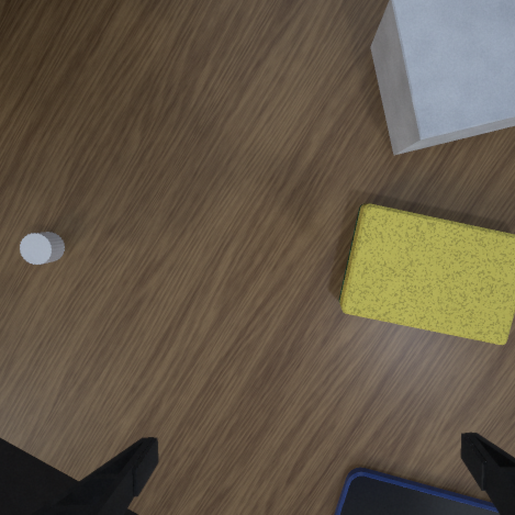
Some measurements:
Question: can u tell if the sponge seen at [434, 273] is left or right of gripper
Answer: Right for the sponge seen at [434, 273].

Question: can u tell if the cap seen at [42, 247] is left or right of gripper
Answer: Left for the cap seen at [42, 247].

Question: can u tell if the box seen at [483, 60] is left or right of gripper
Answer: Right for the box seen at [483, 60].

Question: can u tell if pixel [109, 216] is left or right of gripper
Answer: Left for pixel [109, 216].

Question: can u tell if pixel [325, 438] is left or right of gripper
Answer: Right for pixel [325, 438].

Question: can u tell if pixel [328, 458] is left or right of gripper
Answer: Right for pixel [328, 458].

